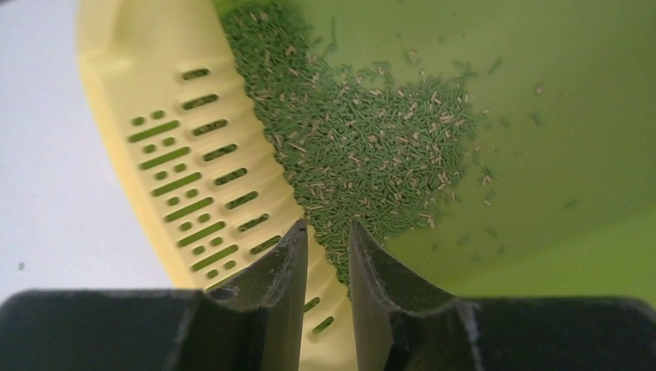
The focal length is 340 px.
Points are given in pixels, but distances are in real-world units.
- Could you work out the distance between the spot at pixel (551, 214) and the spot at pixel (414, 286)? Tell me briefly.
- The distance is about 189 millimeters.
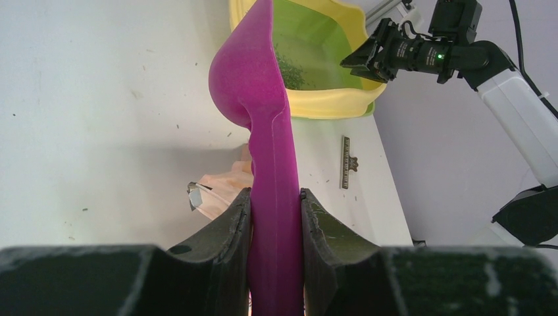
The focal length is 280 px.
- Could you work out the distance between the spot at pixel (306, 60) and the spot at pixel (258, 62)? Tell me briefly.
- The distance is about 607 millimeters.
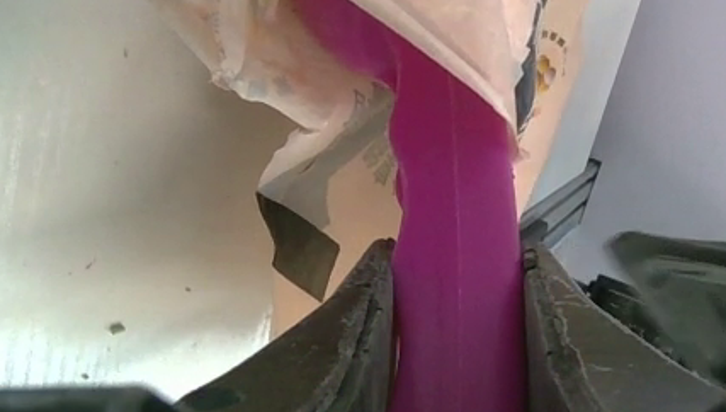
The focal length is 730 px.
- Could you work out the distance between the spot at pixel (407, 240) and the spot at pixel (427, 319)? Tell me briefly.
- The distance is about 15 millimeters.
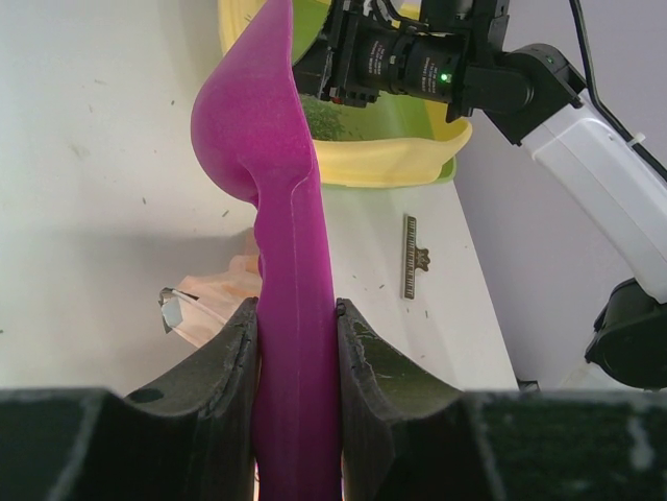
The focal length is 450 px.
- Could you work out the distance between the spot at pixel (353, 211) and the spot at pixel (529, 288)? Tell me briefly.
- The distance is about 427 millimeters.
